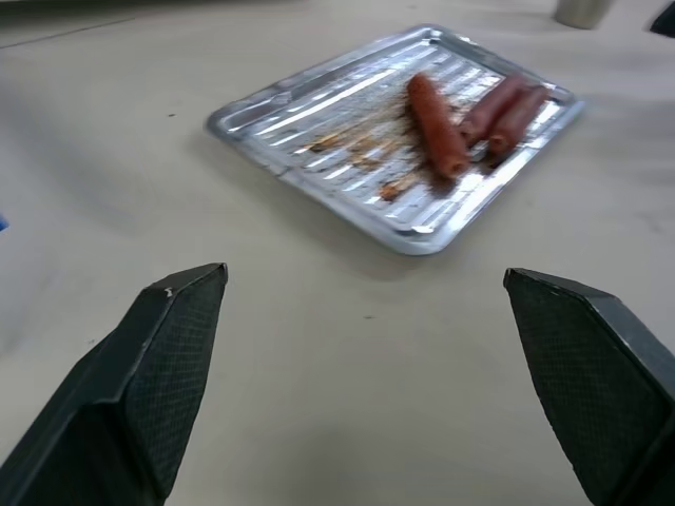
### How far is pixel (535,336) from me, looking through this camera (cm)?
8.7 centimeters

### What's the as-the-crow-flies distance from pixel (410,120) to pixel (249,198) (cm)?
11.3 centimeters

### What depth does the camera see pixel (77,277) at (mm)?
148 millimeters

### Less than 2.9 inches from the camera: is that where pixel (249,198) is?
No

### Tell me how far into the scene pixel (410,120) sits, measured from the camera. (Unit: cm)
24.1 centimeters

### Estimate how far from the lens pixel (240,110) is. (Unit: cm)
22.0 centimeters

